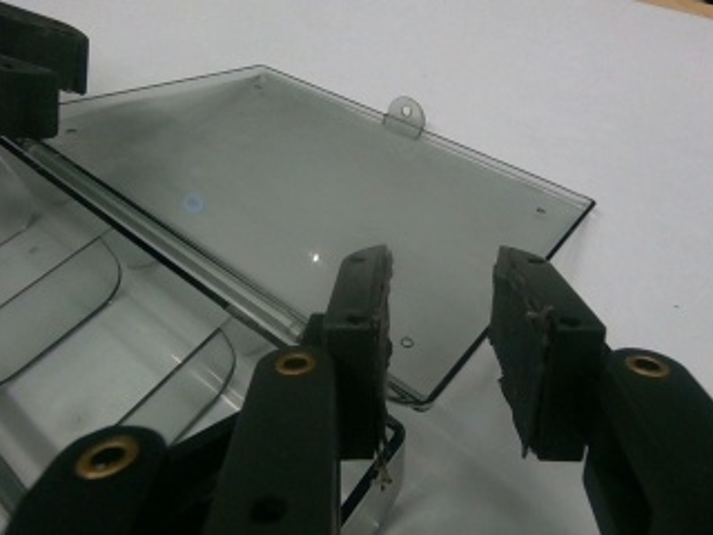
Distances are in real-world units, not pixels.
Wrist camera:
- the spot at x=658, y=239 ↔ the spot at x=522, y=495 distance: 10.9 cm.
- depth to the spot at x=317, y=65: 26.2 cm.
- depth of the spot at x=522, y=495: 12.4 cm.
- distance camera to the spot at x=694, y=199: 18.1 cm.
